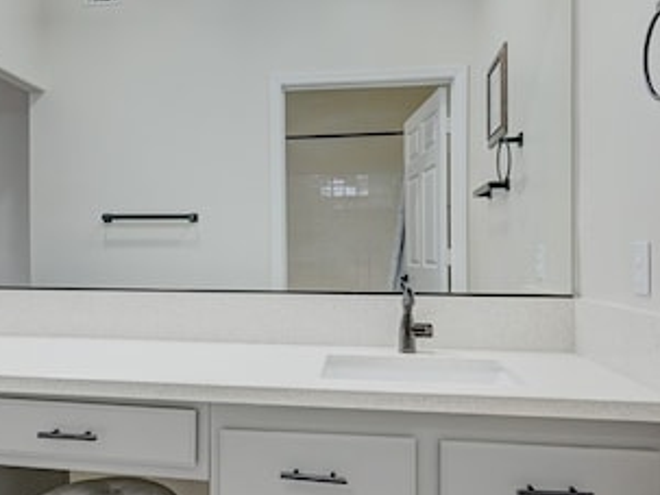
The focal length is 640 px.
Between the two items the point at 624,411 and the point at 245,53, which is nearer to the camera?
the point at 624,411

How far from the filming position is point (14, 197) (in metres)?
2.10

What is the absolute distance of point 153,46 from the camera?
2064 mm

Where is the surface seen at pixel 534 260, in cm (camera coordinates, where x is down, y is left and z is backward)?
(4, -59, -196)

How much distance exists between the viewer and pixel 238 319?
2.01 metres

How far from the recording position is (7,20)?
6.90 feet

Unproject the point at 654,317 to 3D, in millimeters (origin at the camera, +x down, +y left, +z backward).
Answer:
(143, -657, -1399)

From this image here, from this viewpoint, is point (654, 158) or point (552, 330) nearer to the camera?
point (654, 158)

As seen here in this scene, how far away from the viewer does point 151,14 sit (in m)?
2.06

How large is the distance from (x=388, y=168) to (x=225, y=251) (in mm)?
574

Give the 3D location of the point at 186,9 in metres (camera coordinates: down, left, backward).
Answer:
(-0.77, 0.48, -2.06)

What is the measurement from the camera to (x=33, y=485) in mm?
1840

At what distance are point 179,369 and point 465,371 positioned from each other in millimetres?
769

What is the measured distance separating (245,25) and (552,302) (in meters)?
1.27

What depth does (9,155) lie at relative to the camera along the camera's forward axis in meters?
2.11

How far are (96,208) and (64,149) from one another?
23 cm

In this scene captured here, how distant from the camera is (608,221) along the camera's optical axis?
5.58ft

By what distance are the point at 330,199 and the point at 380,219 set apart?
0.17 metres

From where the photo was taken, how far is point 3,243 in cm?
210

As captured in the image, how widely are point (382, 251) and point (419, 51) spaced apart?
24.5 inches

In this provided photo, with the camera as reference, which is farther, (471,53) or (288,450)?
(471,53)
